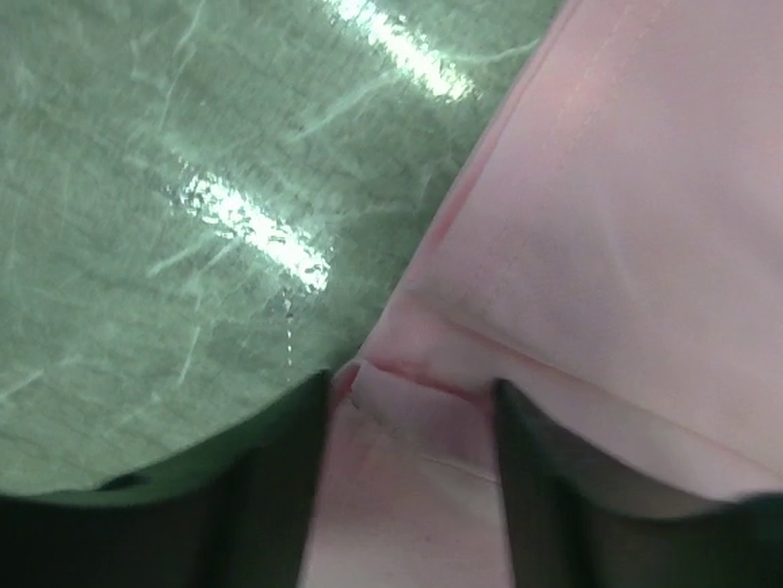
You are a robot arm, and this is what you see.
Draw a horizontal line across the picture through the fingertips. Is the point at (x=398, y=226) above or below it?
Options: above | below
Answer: above
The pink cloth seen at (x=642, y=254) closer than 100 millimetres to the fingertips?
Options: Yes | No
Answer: Yes
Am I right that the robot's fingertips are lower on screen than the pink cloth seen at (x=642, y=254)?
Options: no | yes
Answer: yes
